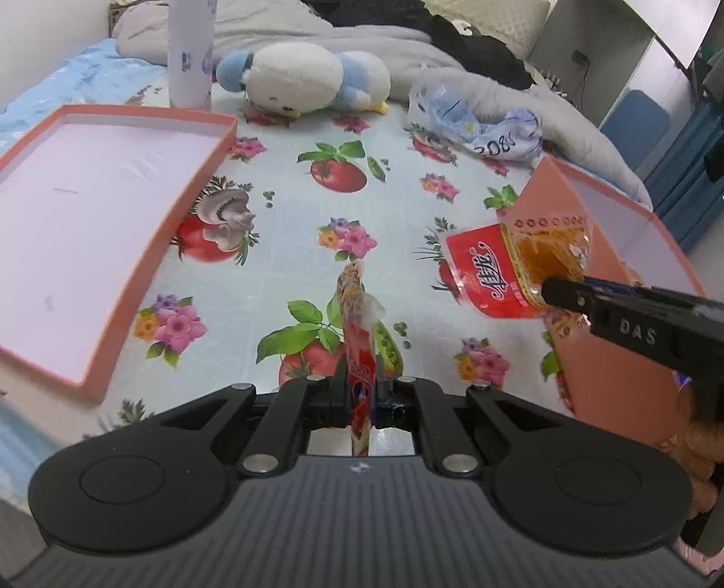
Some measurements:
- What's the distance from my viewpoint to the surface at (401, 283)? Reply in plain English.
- Seen from the camera, the surface at (401, 283) lies at a depth of 12.5 in.
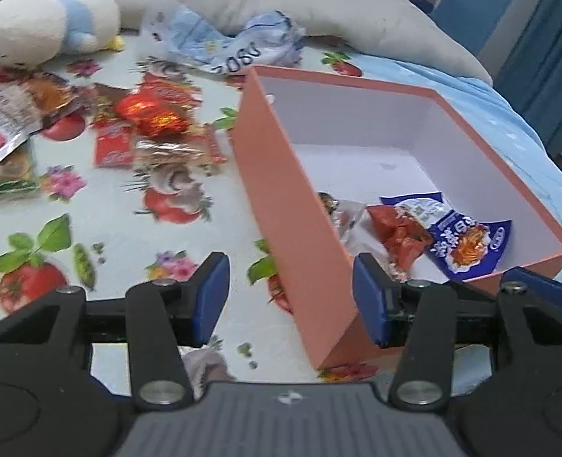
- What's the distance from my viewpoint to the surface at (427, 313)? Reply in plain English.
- Seen from the camera, the surface at (427, 313) lies at a depth of 3.6 in.
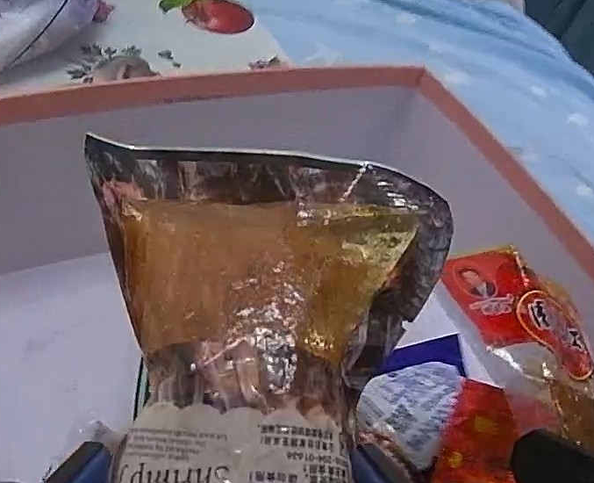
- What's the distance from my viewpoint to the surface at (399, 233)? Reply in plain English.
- Seen from the camera, the surface at (399, 233) lies at a depth of 6.7 in.
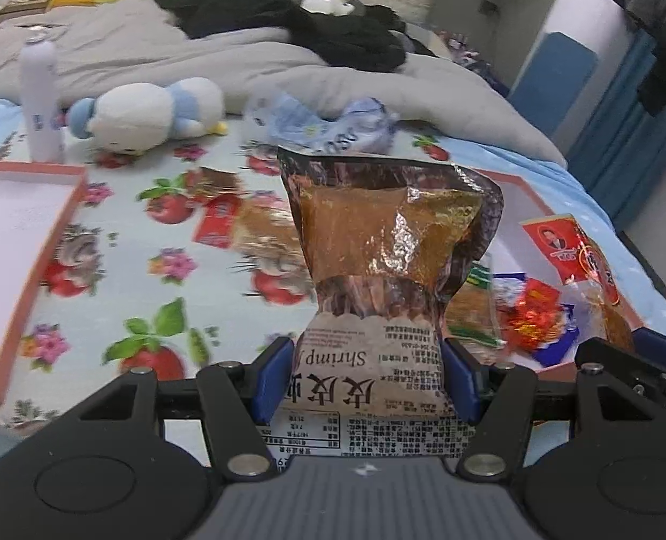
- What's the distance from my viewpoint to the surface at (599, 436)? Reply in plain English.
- Seen from the camera, the surface at (599, 436) lies at a depth of 2.3 in.
